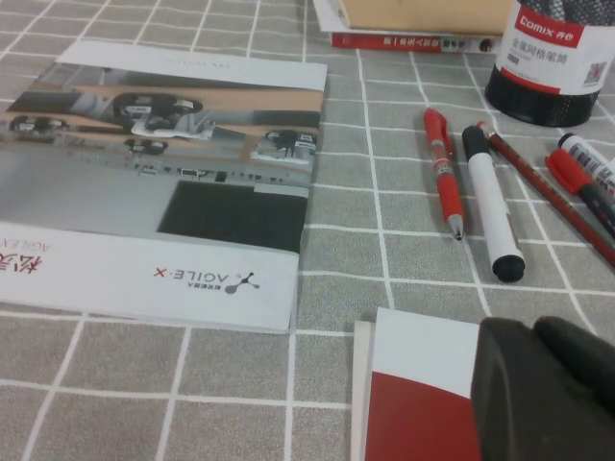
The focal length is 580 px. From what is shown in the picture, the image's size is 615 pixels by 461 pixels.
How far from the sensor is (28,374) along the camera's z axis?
0.805 feet

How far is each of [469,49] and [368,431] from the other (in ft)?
1.324

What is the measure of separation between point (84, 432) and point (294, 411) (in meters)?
0.082

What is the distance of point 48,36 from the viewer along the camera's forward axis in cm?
49.8

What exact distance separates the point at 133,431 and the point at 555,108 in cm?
36.2

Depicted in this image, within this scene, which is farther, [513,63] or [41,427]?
[513,63]

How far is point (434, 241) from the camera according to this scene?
327 mm

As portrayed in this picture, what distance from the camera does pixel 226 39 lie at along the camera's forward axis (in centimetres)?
51.5

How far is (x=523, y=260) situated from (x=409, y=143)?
0.137m

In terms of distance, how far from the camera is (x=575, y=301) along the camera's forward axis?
0.982 ft

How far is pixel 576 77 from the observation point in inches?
16.23

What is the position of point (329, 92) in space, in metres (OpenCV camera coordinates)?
(0.021, -0.114, 0.454)

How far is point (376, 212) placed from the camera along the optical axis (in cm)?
34.3

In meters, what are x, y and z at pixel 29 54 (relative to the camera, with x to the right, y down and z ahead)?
(-0.218, -0.148, 0.470)

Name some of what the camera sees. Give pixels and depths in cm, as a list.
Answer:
- red-and-white booklet (423, 385): 24.8 cm

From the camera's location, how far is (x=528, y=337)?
0.103 meters

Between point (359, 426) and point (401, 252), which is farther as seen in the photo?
point (401, 252)

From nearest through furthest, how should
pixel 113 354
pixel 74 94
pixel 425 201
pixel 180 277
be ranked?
1. pixel 113 354
2. pixel 180 277
3. pixel 425 201
4. pixel 74 94
